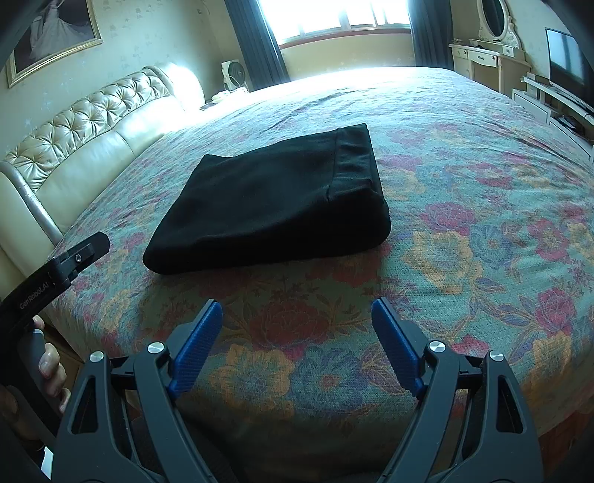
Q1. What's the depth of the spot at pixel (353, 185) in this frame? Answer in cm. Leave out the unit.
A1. 19.7

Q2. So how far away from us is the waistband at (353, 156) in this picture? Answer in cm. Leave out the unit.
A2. 23.9

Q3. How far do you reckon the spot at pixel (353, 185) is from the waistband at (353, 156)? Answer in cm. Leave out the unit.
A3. 6.3

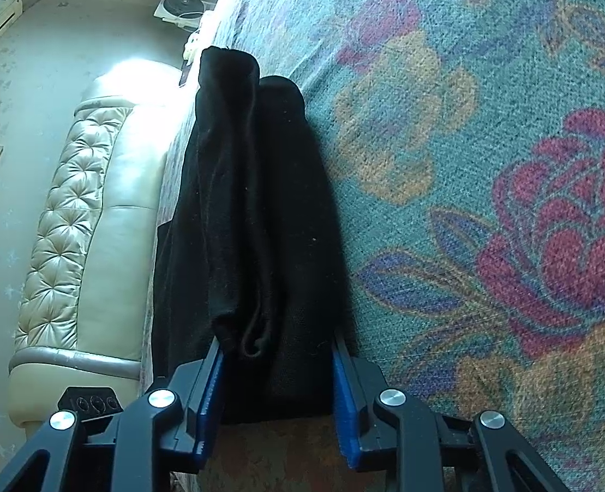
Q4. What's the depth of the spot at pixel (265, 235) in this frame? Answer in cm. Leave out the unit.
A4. 13.0

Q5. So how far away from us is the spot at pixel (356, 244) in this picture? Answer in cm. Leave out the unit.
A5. 14.8

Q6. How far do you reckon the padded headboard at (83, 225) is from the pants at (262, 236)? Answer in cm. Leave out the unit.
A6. 139.9

